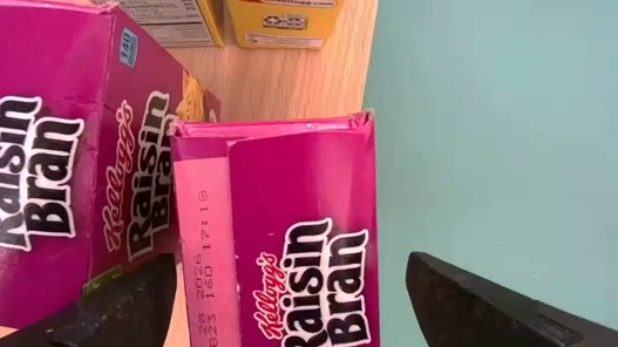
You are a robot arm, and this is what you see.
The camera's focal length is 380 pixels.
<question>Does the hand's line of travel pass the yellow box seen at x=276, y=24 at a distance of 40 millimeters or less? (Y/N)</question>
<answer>N.</answer>
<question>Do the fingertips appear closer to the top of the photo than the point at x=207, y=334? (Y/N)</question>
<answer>Y.</answer>
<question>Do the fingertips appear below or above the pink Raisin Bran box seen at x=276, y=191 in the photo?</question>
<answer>Below.</answer>
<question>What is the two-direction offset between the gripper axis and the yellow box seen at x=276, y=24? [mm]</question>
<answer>Left 7 millimeters and up 73 millimeters.</answer>
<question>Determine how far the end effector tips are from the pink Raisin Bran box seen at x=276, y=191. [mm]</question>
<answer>Around 42 millimeters.</answer>
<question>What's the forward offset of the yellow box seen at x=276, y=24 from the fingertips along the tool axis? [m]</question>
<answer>Around 0.073 meters.</answer>
